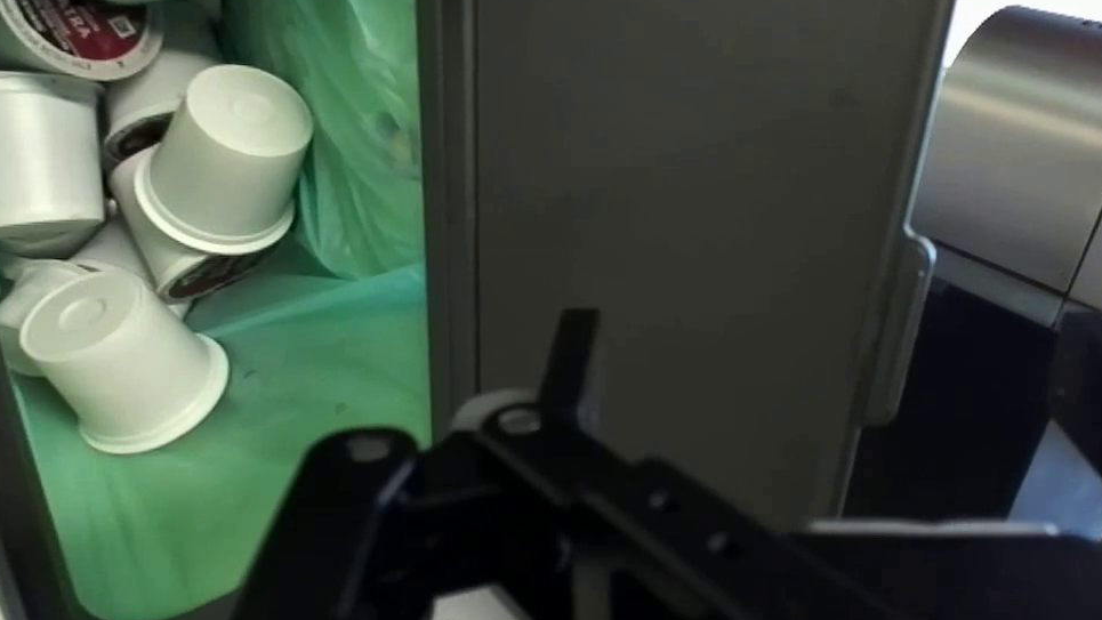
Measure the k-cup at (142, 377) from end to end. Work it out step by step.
Real span: about 6.1 cm
Edges: (75, 280), (182, 435)
Span in the image = sqrt((182 - 75)^2 + (435 - 280)^2) = 188 px
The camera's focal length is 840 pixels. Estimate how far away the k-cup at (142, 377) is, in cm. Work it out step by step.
Depth = focal length * real span / span in the image = 840 * 6.1 / 188 = 27.3 cm
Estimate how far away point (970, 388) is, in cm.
30.7
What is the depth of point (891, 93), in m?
0.16
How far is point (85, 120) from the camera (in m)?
0.27
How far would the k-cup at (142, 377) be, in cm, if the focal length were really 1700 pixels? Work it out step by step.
Depth = focal length * real span / span in the image = 1700 * 6.1 / 188 = 55.2 cm
